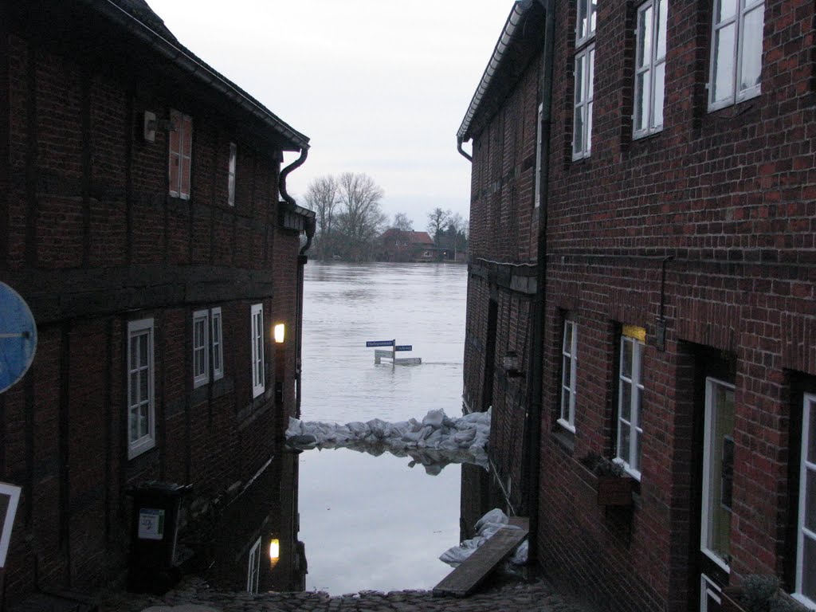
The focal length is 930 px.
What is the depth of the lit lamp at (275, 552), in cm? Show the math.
Edges: (274, 538), (274, 566)
Physical size ≈ 33.4 cm
Apparent size = 566 − 538 = 28 px
Distance from the camera = focal length × physical size ÷ apparent size = 930 × 33.4 ÷ 28 = 1109.4 cm
